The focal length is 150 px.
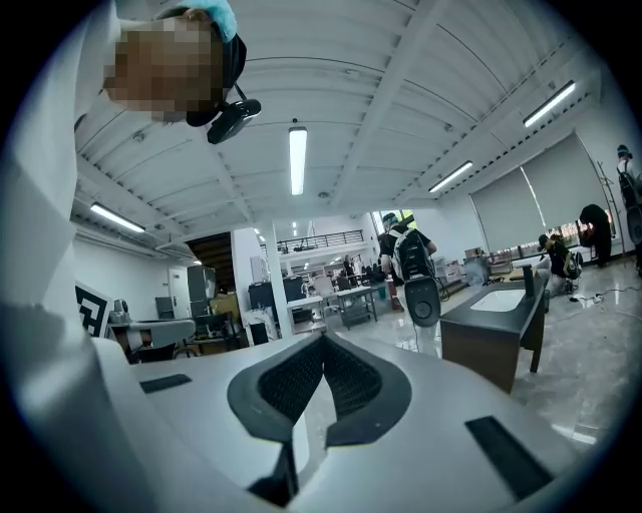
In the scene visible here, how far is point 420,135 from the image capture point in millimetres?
1745

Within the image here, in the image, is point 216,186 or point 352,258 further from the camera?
point 352,258

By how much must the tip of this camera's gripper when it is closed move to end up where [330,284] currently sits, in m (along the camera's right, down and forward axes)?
(0.132, 0.656, 3.853)

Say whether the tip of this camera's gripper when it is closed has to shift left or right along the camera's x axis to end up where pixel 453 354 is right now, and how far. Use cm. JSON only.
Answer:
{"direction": "right", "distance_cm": 74.2}

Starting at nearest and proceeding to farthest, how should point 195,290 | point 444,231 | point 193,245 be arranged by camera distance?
point 195,290
point 193,245
point 444,231

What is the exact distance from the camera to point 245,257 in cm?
375.5

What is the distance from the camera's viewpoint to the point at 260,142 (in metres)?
1.552

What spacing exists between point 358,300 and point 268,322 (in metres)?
2.061

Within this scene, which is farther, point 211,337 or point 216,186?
point 211,337

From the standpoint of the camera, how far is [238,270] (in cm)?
315.6

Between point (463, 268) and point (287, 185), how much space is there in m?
5.004

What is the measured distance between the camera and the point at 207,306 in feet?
9.305

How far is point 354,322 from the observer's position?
128.52 inches

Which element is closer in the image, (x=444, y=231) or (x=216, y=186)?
(x=216, y=186)

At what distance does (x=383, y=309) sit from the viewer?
11.385 ft

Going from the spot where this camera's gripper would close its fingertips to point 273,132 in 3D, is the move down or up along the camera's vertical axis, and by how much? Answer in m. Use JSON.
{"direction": "up", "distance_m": 1.552}

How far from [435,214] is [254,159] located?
17.056 feet

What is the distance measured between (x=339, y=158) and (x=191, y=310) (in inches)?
173.00

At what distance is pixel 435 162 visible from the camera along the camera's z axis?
94.76 inches

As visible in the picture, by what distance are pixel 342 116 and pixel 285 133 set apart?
722mm

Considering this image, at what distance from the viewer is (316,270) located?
551.0 cm

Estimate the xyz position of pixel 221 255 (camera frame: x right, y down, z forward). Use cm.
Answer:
(-294.7, -3.8, 377.4)

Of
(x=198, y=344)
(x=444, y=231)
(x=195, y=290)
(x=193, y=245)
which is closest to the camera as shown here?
(x=198, y=344)

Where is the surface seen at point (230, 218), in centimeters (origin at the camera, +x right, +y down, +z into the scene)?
(-216.1, -87.1, 303.9)

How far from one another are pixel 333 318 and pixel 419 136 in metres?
3.911

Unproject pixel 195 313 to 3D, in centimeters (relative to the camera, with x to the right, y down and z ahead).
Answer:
(-299.3, 128.0, 271.6)

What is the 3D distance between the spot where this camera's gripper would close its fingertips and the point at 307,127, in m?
2.164
